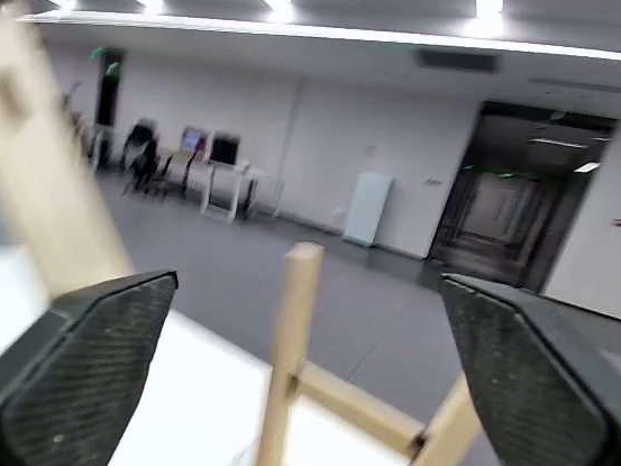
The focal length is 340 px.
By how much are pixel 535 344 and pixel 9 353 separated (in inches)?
3.50

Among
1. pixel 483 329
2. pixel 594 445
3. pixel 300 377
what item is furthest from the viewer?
pixel 300 377

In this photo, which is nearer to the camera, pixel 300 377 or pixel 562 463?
pixel 562 463

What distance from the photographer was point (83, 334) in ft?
0.197

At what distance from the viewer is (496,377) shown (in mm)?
71

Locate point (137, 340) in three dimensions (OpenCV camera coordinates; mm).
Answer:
(-41, 25, 79)

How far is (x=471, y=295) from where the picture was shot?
0.269 ft

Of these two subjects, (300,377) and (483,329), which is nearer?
(483,329)

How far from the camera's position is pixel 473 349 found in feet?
0.262

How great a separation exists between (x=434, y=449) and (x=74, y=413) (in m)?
0.202

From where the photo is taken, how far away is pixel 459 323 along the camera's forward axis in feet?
0.281

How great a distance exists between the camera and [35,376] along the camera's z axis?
4.9 centimetres

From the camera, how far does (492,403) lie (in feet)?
0.235

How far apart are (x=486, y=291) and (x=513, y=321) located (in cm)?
1.1

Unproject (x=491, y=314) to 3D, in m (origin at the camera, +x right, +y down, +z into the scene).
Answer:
(0.040, 0.018, 0.074)

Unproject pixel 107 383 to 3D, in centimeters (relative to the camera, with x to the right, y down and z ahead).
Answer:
(-4.1, 3.0, 6.7)

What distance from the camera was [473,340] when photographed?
8.0 centimetres

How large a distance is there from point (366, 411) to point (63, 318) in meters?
0.201

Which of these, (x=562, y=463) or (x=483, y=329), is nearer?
(x=562, y=463)

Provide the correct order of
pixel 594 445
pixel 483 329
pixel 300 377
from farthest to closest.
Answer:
1. pixel 300 377
2. pixel 483 329
3. pixel 594 445

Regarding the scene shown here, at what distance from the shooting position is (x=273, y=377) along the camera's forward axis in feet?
0.810

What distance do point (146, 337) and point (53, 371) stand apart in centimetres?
3.0

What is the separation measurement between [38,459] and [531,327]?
0.279 feet
